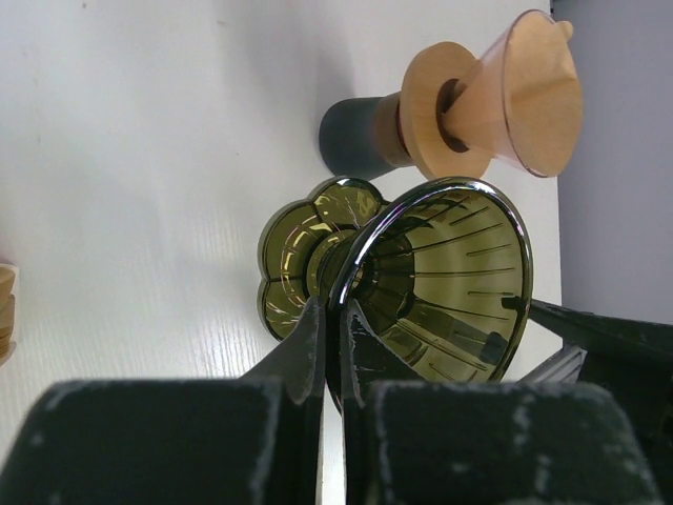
**Question:** Does pixel (574, 168) fall at a range of less than 440 mm from the camera? Format: JSON
**Answer:** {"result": false}

**Question:** depth of pixel (388, 134)
Give it in mm. Format: JSON
**Answer:** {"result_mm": 361}

**Question:** Depth to pixel (313, 172), please. Give it in mm. Format: JSON
**Answer:** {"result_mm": 427}

**Question:** Camera-to-pixel (477, 32) range in mm? Format: JSON
**Answer:** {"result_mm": 598}

